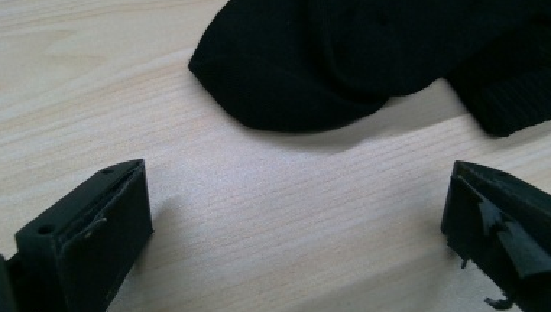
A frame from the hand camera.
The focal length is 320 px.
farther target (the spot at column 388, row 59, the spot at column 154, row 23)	the spot at column 154, row 23
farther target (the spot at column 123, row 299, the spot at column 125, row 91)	the spot at column 125, row 91
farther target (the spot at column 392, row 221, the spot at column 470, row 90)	the spot at column 470, row 90
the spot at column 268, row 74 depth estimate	0.11 m
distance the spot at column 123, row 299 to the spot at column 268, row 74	0.09 m
